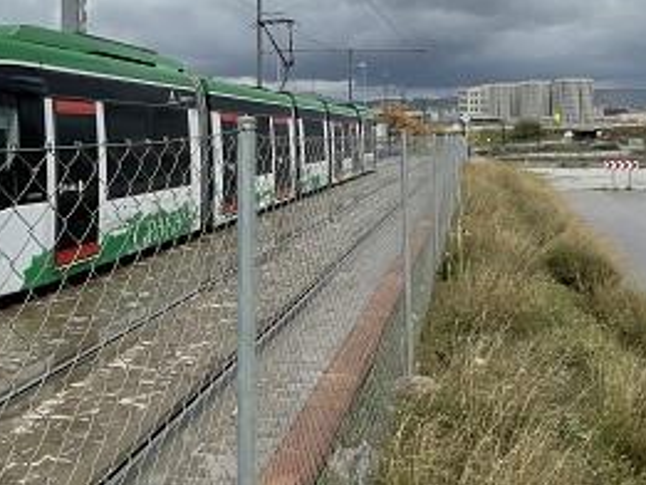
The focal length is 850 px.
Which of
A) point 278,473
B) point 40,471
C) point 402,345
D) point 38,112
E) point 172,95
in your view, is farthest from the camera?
point 172,95

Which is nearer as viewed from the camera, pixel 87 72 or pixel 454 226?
pixel 87 72

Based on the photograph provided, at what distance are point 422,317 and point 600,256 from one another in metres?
5.45

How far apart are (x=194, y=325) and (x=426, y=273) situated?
2.83 m

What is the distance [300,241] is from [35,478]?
7.19ft

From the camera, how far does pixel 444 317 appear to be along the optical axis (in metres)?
8.88

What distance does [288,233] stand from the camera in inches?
245

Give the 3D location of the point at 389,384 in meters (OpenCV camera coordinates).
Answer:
(0.47, 0.94, 6.05)

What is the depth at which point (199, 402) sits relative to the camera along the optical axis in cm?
523

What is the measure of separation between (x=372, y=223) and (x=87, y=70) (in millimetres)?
4626

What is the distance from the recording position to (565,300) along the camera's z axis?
10895 mm

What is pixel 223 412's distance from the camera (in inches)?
235

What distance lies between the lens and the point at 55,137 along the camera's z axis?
10.1 m

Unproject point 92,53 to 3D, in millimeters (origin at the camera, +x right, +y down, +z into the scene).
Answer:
(-3269, -2711, 12085)

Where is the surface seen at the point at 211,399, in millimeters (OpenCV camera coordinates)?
(-724, 1006, 5954)

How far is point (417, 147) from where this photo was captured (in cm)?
1863

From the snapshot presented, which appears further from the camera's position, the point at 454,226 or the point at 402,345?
the point at 454,226

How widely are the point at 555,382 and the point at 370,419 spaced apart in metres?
1.97

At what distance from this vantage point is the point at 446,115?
212 feet

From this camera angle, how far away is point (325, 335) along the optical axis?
286 inches

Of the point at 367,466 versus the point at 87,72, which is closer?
the point at 367,466

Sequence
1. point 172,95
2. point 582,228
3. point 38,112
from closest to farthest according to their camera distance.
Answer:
1. point 38,112
2. point 172,95
3. point 582,228

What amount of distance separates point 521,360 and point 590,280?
606cm
